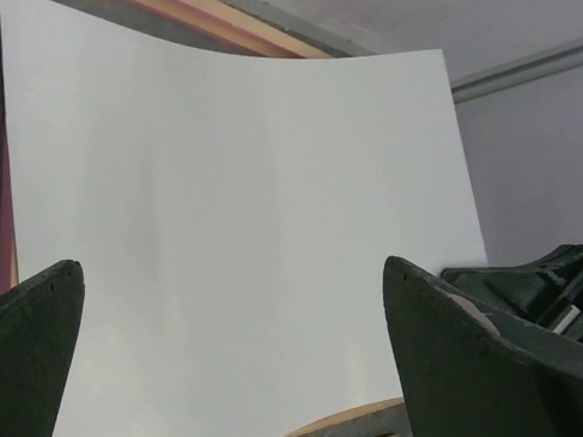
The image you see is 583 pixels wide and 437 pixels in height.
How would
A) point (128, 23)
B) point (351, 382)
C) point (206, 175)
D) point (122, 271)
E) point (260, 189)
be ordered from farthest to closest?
1. point (351, 382)
2. point (260, 189)
3. point (206, 175)
4. point (128, 23)
5. point (122, 271)

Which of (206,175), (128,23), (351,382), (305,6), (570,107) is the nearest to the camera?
(128,23)

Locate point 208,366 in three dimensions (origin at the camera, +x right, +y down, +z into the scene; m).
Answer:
(-0.059, 0.104, 0.362)

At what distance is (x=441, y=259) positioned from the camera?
0.492 m

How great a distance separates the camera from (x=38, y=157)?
28.5cm

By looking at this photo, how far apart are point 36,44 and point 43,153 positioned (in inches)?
2.59

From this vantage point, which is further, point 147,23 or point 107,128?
point 147,23

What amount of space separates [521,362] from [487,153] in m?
0.750

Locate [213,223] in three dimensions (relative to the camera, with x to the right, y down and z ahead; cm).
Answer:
(-5.9, 0.4, 38.4)

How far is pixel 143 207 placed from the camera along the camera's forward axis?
33.9cm

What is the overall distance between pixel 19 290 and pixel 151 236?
0.231 metres

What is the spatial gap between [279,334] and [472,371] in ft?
1.079

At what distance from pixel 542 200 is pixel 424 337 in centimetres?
68.8

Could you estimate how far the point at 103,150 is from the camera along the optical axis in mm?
322

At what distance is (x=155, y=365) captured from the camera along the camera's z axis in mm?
329

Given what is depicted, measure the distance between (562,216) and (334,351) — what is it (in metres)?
0.435

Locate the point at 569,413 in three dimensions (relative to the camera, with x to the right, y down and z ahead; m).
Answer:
(0.035, 0.025, 0.070)

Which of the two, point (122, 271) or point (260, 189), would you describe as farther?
point (260, 189)

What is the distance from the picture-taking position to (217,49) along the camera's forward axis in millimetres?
414

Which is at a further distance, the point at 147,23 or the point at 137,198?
the point at 147,23

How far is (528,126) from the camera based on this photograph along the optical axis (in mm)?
749

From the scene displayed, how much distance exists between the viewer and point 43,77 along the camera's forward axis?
29.3cm

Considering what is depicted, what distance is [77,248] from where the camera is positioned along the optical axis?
299mm
